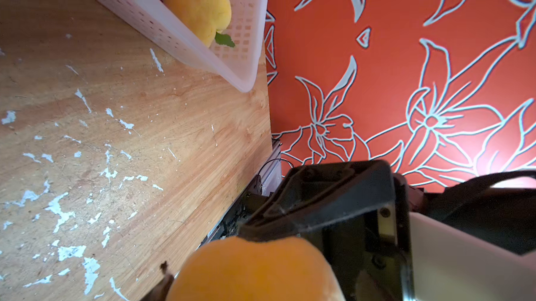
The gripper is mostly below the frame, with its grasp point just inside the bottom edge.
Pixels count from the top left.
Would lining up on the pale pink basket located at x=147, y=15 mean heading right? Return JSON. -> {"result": false}
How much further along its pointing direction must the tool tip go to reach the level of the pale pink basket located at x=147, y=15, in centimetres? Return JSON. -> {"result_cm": 11.0}
